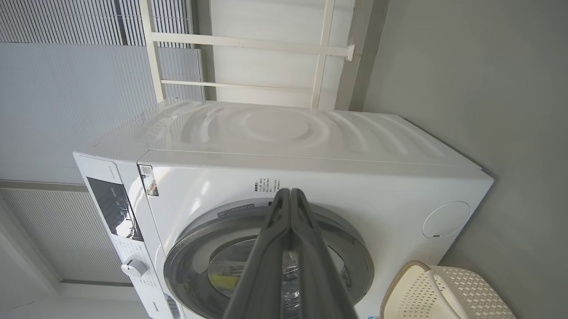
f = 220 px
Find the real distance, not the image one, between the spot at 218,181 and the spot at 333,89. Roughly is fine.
Approximately 90 cm.

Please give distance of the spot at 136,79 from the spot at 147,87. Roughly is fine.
Approximately 6 cm.

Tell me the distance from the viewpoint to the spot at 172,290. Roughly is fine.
Approximately 44 cm.

